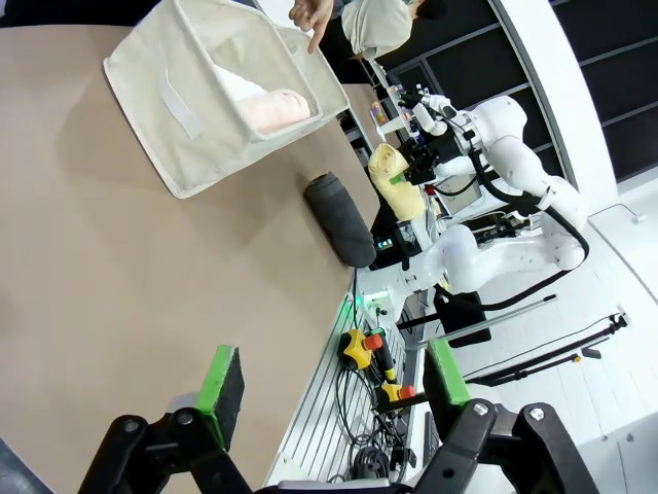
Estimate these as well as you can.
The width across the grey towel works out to 8.0 centimetres.
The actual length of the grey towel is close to 20.9 centimetres.
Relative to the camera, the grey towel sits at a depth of 72.7 centimetres.
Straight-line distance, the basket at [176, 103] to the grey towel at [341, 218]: 42.2 centimetres.
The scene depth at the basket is 36.3 centimetres.
